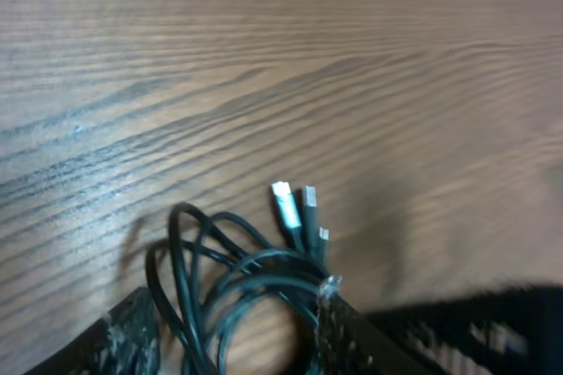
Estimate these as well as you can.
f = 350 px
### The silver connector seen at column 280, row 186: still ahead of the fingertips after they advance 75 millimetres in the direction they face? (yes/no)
Yes.

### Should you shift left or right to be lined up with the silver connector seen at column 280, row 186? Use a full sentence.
To center on the silver connector seen at column 280, row 186, the arm must translate right.

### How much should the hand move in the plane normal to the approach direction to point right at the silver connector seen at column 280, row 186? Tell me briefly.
You'd move 24 millimetres right and 25 millimetres down.

